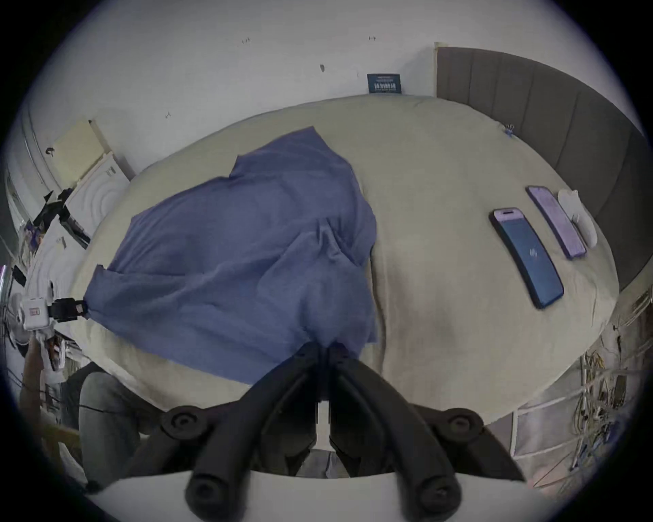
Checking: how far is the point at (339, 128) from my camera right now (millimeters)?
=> Estimated at 418 mm.
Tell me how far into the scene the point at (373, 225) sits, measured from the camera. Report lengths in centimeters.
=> Somewhere near 22.3 cm.
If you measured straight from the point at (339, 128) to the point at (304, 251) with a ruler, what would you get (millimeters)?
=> Around 390 mm, point to point.
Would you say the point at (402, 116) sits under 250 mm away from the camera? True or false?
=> False
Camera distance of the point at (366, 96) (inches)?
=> Roughly 27.2 in from the viewpoint.
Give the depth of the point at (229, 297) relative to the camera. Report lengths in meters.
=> Depth: 0.209 m.
